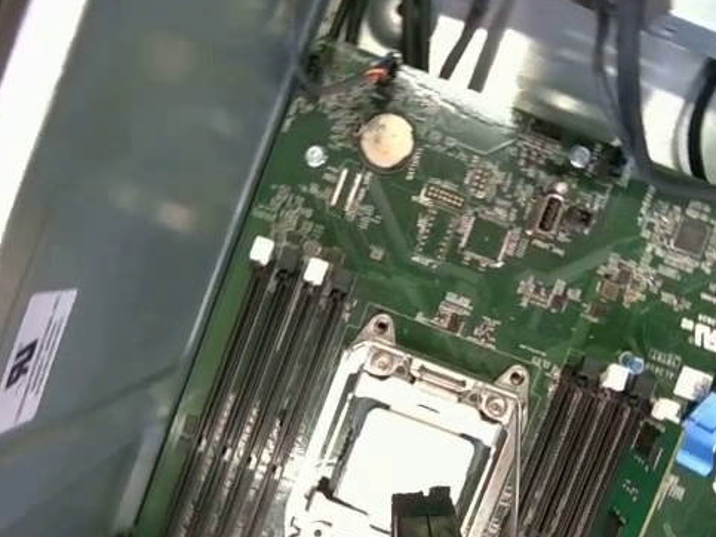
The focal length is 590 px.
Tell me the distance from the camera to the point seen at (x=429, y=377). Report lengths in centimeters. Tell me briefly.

21.9 cm, roughly.

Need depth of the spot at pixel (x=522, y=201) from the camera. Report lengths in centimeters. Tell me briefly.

Depth: 22.3 cm.

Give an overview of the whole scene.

A green motherboard sits inside a metal enclosure, with a bright square processor in a metal socket frame near the bottom and dark memory slots on both sides of it. A round coin-cell battery and many small components sit farther up the board, and dark cables run along the top. A large grey metal surface with a white label fills the left side, and the dark tip of what looks like a gripper shows at the bottom edge.

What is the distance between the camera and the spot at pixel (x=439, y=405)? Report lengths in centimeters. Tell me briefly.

About 21.8 cm from the camera.

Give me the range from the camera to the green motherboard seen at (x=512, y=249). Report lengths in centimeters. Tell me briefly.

About 22.3 cm from the camera.

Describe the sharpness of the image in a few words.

Slightly soft and grainy

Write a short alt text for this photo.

A top-down view of a green computer motherboard with a processor socket between two banks of memory slots.

